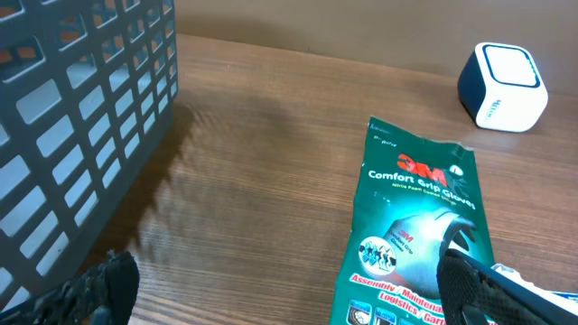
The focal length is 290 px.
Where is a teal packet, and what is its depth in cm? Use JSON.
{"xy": [418, 207], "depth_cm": 27.9}
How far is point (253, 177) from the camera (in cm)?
32.3
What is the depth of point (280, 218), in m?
0.286
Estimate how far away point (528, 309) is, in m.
0.063
